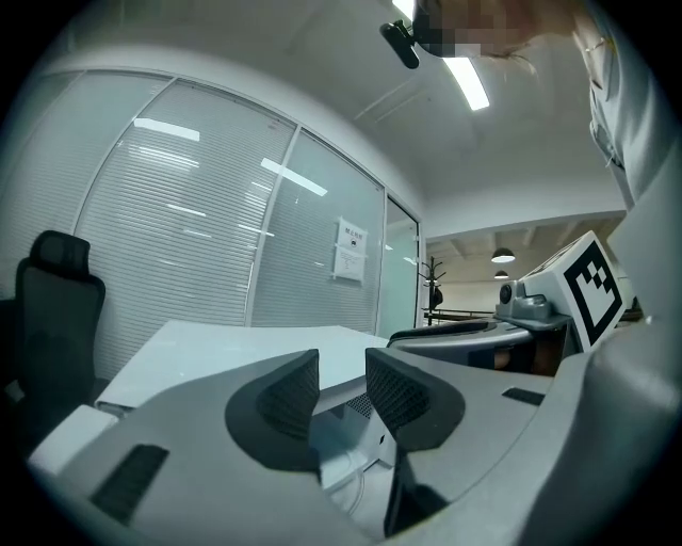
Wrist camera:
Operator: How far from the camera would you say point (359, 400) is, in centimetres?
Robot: That's 23.4 centimetres.
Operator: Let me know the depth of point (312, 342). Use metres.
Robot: 0.290 metres or so.
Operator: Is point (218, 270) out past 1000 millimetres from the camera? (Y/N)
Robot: N.
